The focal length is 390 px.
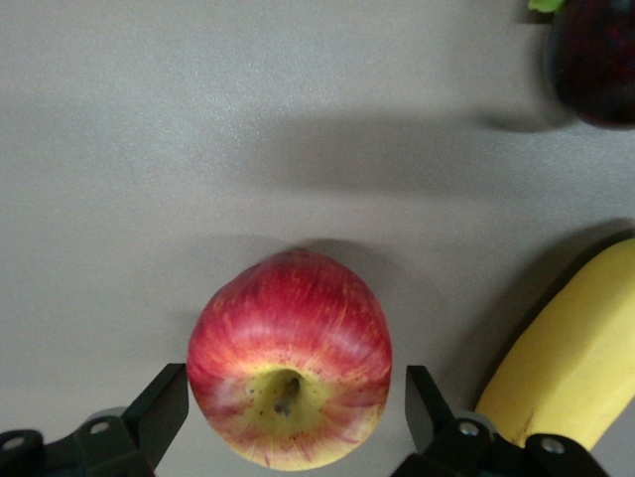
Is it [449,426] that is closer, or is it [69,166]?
[449,426]

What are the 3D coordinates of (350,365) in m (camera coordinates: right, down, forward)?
(0.009, 0.037, 0.116)

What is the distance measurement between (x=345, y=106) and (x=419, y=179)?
0.043m

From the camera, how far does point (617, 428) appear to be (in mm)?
187

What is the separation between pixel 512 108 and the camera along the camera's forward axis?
152mm

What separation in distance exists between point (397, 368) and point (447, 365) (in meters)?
0.024

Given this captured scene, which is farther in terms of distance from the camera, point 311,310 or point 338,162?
point 338,162

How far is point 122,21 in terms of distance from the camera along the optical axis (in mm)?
152

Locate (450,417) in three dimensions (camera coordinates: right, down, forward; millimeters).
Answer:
(39, 53, 115)

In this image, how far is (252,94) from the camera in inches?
6.18

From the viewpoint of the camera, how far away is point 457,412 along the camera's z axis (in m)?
0.188

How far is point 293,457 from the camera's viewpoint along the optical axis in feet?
0.399

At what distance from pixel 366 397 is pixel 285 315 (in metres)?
0.036

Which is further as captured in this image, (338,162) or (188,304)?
(188,304)

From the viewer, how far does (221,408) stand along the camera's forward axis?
122mm

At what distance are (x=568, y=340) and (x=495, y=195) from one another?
0.206 feet

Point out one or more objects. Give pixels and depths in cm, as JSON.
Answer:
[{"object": "banana", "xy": [571, 358], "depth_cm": 14.2}, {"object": "apple", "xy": [290, 373], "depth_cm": 12.8}]

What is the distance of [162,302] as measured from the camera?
0.601 feet
